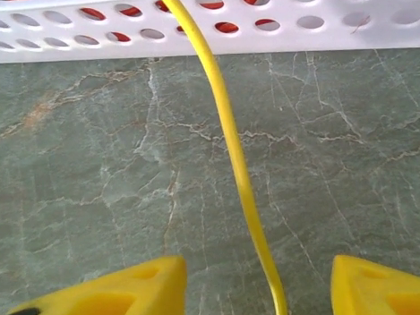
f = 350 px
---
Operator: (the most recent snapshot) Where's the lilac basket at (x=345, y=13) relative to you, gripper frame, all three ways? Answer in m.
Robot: 0.026 metres right, 0.061 metres up, 0.043 metres forward.
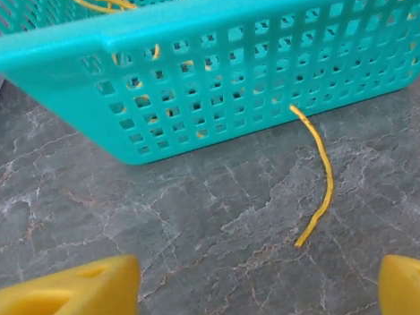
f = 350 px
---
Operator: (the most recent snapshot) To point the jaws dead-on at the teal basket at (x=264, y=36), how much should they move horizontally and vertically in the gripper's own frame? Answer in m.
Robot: 0.002 metres right, 0.049 metres up.
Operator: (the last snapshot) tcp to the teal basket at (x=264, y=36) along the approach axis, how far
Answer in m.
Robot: 0.077 metres.
